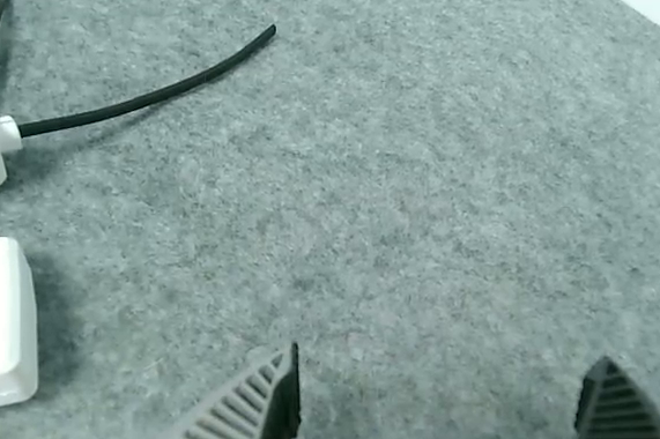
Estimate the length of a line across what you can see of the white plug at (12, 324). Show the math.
Real size ≈ 4.3 cm
Edges: (12, 239), (12, 402)
Size in the image = 402 − 239 = 163 px
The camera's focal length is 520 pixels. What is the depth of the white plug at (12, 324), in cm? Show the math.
Distance = focal length × real size / size in the image = 520 × 4.3 / 163 = 13.7 cm
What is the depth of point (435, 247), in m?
0.183
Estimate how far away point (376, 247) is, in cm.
17.8
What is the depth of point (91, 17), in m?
0.206
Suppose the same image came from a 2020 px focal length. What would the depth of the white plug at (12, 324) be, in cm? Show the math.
Distance = focal length × real size / size in the image = 2020 × 4.3 / 163 = 53.3 cm
